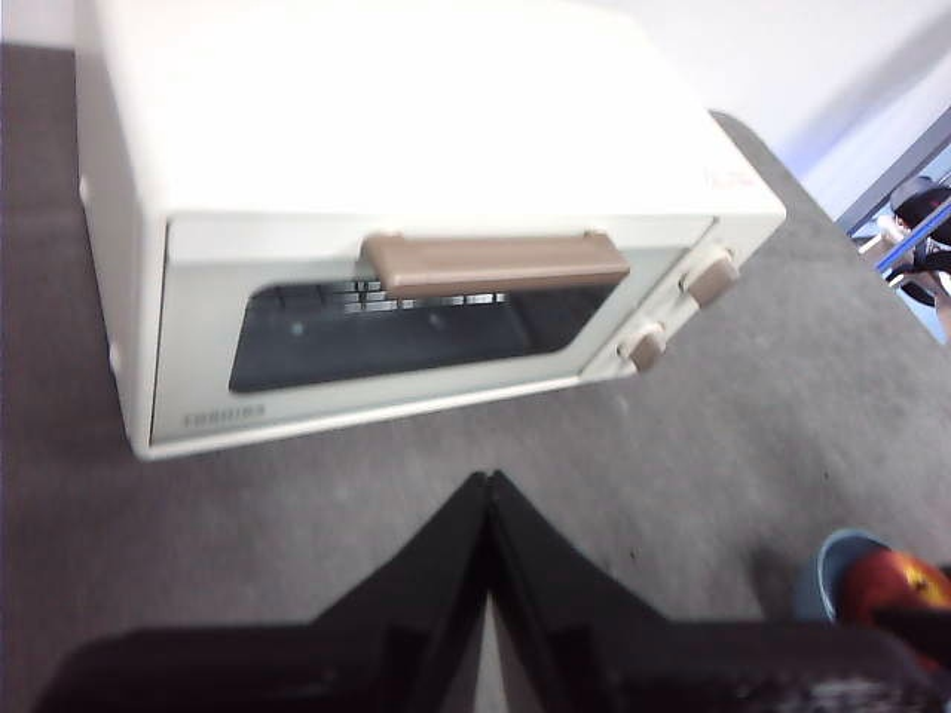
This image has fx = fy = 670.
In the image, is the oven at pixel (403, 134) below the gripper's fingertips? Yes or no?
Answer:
No.
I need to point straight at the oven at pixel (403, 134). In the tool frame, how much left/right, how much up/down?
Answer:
Left 39 mm, then up 58 mm.
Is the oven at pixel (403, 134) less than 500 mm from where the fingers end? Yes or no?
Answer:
Yes.
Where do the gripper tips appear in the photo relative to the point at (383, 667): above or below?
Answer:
Above.
